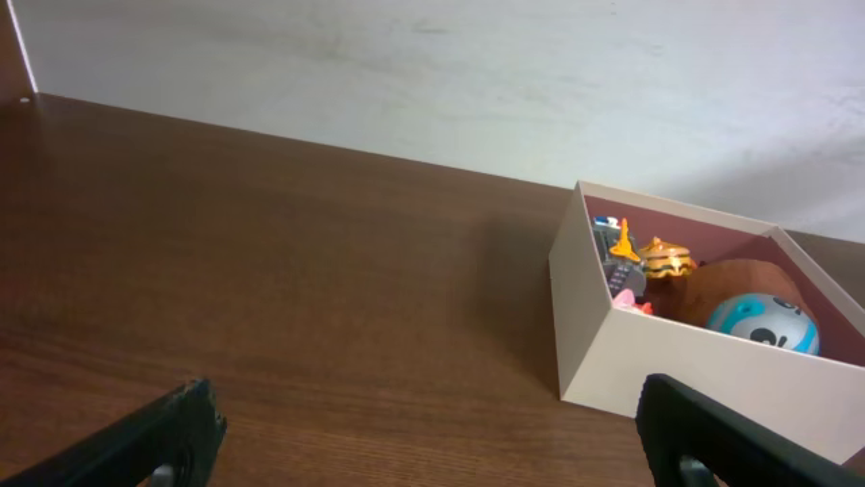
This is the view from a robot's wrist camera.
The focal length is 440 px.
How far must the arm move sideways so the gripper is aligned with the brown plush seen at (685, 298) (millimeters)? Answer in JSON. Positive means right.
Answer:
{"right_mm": 209}
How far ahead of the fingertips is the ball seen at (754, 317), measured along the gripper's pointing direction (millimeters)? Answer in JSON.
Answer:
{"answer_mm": 159}
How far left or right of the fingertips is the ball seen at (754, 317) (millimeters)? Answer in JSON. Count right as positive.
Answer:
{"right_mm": 205}
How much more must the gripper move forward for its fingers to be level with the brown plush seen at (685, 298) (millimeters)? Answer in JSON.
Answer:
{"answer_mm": 235}
